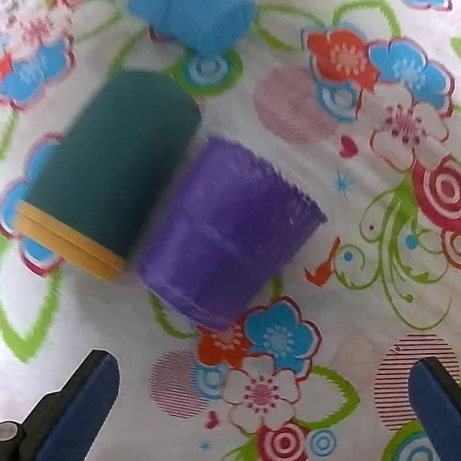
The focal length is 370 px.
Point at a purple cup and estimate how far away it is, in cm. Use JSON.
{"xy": [224, 228], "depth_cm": 14.9}
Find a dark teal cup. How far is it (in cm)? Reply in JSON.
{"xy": [112, 168], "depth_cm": 16.4}
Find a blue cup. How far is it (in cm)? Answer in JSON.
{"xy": [191, 3], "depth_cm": 19.6}
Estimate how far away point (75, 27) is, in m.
0.250
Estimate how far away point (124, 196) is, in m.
0.168
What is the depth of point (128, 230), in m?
0.174
